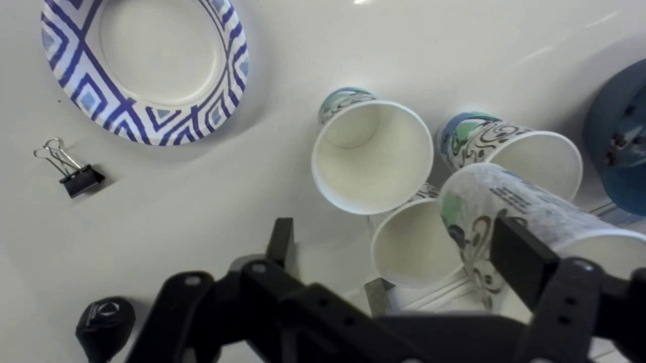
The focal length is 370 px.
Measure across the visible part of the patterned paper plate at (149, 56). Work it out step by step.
Physical span ≈ 14.7 cm
Edges: (53, 72), (247, 72)
Apparent span = 247 - 53 = 194 px
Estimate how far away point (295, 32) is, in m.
0.322
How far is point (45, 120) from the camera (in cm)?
33.4
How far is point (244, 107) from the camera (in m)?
0.346
